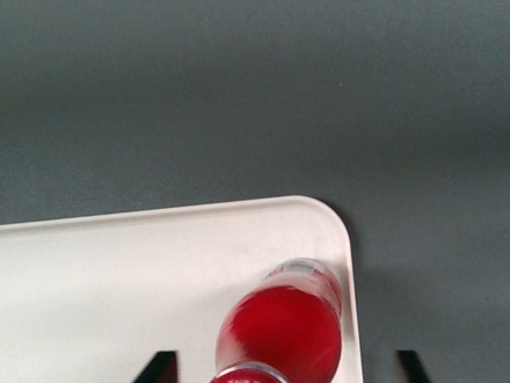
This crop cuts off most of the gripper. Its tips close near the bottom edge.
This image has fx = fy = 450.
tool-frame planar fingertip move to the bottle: Left by 0.1 cm, up by 0.8 cm.
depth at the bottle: 15.3 cm.
